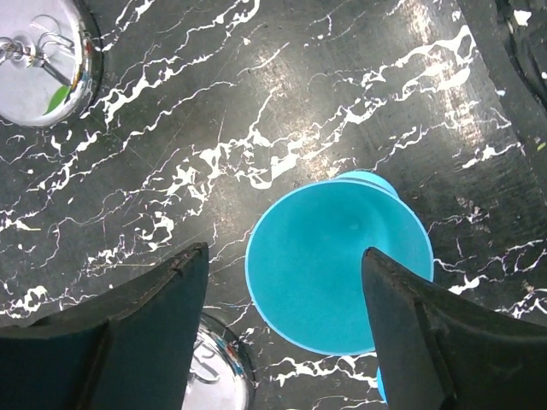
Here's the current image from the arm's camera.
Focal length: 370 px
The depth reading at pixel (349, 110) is 31.2 centimetres.
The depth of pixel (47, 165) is 40.8 centimetres.
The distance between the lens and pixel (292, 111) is 32.6 centimetres.
